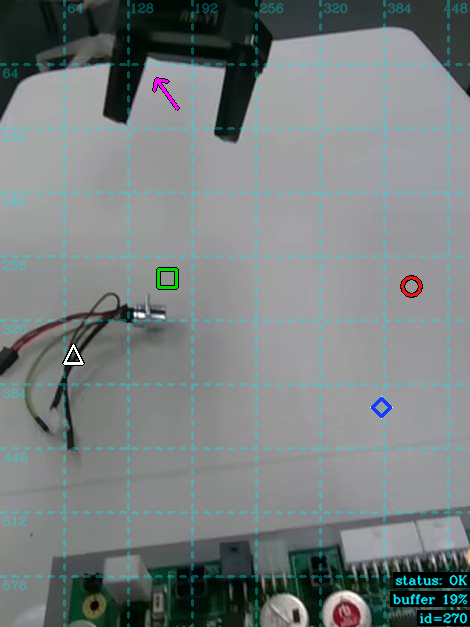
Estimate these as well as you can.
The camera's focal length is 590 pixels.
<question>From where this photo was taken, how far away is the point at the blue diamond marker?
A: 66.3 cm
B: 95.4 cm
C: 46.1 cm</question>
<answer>C</answer>
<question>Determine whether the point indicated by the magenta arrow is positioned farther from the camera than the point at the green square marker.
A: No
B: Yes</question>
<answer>B</answer>
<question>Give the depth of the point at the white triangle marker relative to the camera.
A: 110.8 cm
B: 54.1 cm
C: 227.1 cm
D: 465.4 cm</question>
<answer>B</answer>
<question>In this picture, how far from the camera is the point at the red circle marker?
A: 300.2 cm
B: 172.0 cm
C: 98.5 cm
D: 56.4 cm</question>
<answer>D</answer>
